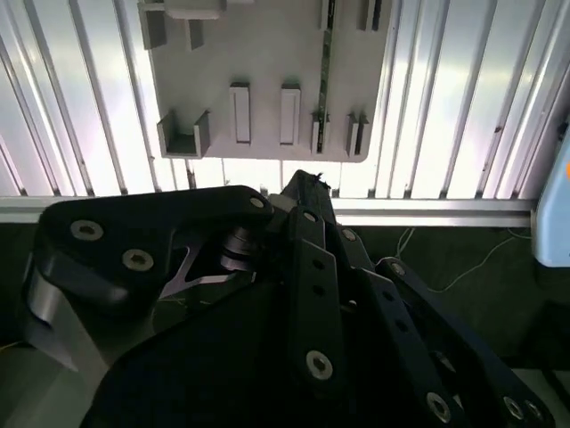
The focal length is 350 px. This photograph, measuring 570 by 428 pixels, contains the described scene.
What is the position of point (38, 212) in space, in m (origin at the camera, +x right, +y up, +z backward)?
(-0.290, -0.001, -0.414)

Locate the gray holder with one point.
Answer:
[258,44]

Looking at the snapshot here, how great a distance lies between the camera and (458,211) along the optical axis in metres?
0.40

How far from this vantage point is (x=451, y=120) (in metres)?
0.35

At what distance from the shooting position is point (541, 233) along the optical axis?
367mm

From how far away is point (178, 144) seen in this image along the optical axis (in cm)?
33.9

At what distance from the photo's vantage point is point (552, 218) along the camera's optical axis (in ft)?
1.16

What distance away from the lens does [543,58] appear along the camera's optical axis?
0.32 metres

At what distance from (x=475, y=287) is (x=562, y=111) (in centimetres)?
142.5

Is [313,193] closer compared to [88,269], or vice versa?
[88,269]

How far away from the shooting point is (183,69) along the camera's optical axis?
320 mm

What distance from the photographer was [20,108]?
35.1cm

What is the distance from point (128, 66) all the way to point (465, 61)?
1.021 feet

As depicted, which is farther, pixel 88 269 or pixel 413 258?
pixel 413 258

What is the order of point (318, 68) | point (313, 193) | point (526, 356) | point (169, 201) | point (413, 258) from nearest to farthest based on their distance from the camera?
point (169, 201) < point (313, 193) < point (318, 68) < point (413, 258) < point (526, 356)

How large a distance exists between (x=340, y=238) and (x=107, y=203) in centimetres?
7.4

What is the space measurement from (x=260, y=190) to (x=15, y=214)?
0.29 m

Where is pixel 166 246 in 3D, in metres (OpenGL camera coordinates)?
(-0.026, -0.008, -0.079)
